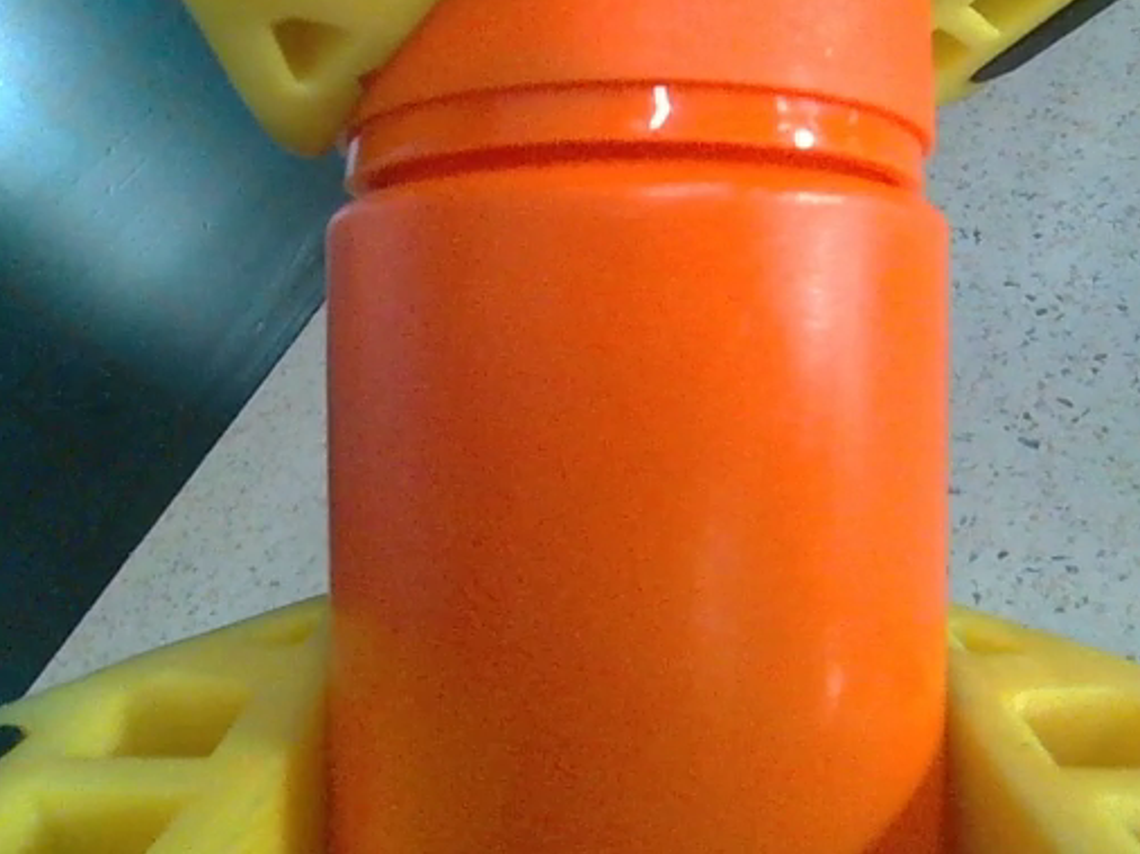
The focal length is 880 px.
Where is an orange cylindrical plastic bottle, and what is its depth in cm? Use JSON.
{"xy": [636, 253], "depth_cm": 5.3}
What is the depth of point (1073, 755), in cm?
6.7
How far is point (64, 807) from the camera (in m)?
0.056
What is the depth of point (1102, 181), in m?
0.293
